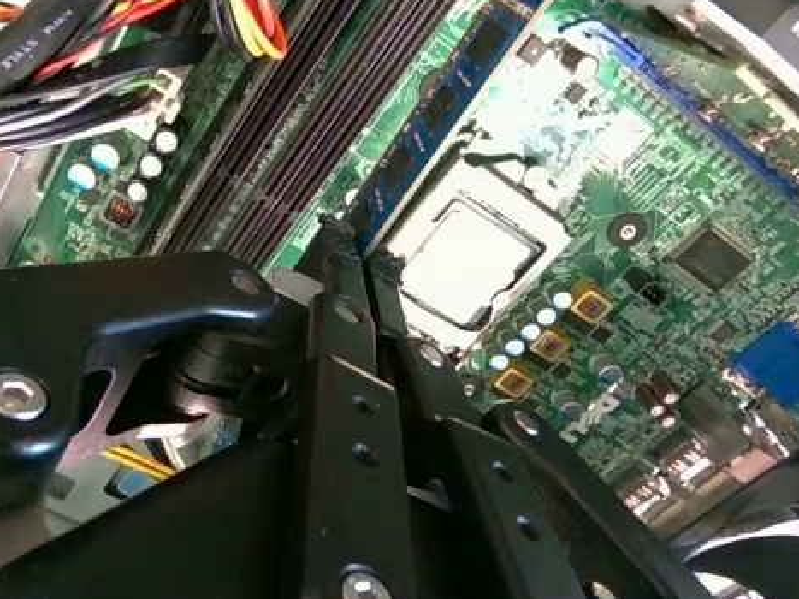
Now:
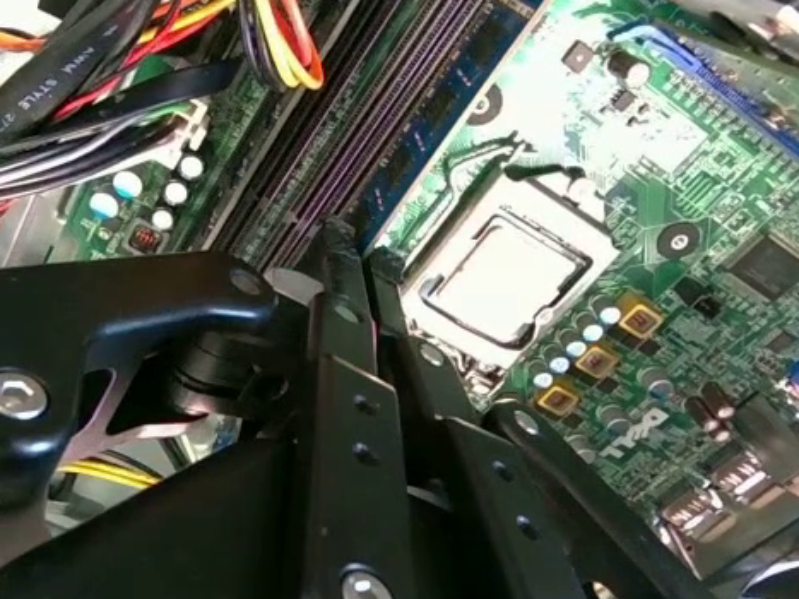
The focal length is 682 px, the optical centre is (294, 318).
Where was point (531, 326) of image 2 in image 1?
[488, 309]
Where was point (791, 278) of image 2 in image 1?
[732, 270]
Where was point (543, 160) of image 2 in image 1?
[500, 148]
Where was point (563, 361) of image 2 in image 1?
[518, 344]
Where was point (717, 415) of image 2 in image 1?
[664, 400]
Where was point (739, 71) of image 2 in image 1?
[674, 63]
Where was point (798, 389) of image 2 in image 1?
[740, 379]
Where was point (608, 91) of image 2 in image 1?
[561, 84]
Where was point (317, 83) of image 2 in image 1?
[280, 54]
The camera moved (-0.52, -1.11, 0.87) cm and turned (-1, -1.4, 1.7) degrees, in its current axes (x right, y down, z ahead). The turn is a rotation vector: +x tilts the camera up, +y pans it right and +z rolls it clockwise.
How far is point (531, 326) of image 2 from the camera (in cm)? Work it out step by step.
In image 1: (488, 309)
Lens distortion: small
Corrected for the turn = (488, 309) rotated by (1, 1.4, -1.7) degrees = (506, 291)
Shift in y = 291 - 326 = -35 px
Pixels from centre = 291 - 318 = -27 px
Depth = (focal length * move down - pixels from centre * move ahead) / shift = (682 * (-1.11) - (-27) * 0.87) / (-35) = (-757.02 - (-23.49)) / (-35) = -733.53 / (-35) = 21.0 cm
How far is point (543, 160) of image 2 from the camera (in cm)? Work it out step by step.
In image 1: (500, 148)
Lens distortion: small
Corrected for the turn = (500, 148) rotated by (1, 1.4, -1.7) degrees = (514, 128)
Shift in y = 128 - 160 = -32 px
Pixels from centre = 128 - 318 = -190 px
Depth = (focal length * move down - pixels from centre * move ahead) / shift = (682 * (-1.11) - (-190) * 0.87) / (-32) = (-757.02 - (-165.3)) / (-32) = -591.72 / (-32) = 18.5 cm
